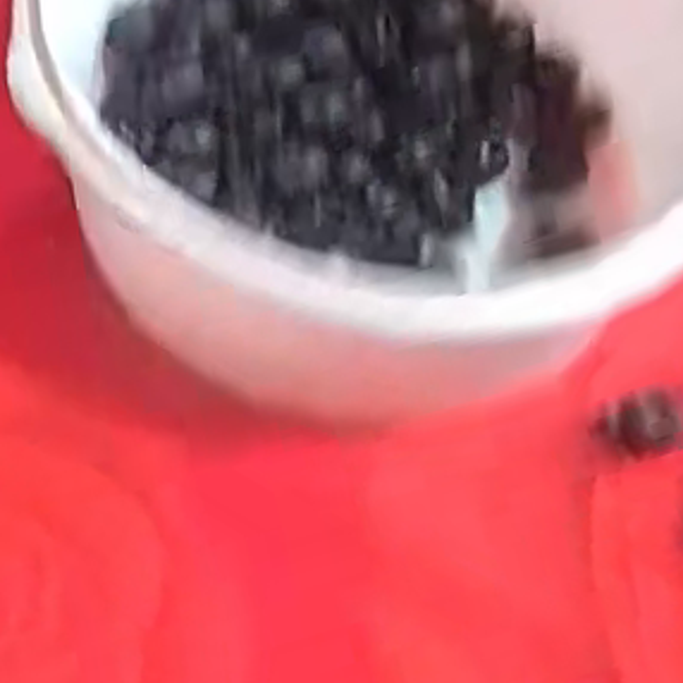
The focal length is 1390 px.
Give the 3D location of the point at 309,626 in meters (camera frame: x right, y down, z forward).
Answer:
(-0.007, 0.061, 0.308)

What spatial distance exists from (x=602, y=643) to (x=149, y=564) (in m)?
0.10

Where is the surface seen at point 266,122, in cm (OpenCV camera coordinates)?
(-1.9, -5.5, 34.4)

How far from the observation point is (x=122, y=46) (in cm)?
35.6

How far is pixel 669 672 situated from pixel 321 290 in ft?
0.40

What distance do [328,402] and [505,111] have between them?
0.325 feet

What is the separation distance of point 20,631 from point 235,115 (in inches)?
5.30

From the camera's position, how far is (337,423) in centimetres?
32.8

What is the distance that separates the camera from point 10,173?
34.8 cm

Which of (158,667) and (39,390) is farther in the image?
(39,390)

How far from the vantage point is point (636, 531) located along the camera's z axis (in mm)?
328

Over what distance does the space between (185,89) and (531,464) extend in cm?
12.7

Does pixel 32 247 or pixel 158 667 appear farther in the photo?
pixel 32 247

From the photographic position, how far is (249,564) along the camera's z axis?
0.31 meters

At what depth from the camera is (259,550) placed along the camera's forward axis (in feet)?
1.02

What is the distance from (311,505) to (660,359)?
96 mm

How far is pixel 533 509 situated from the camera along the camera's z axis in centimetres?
32.8

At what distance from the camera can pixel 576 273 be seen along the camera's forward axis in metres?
0.27

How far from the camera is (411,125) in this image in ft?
1.19

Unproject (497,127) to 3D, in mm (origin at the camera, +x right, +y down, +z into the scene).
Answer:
(42, -57, 369)
